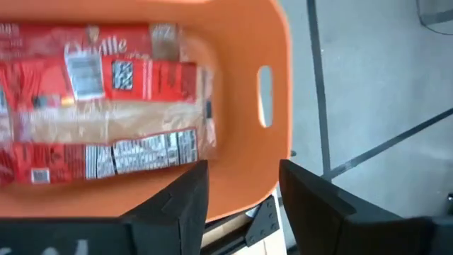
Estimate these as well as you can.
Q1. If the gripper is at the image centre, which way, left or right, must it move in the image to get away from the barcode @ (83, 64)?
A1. Right.

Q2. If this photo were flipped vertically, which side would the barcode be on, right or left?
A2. Left.

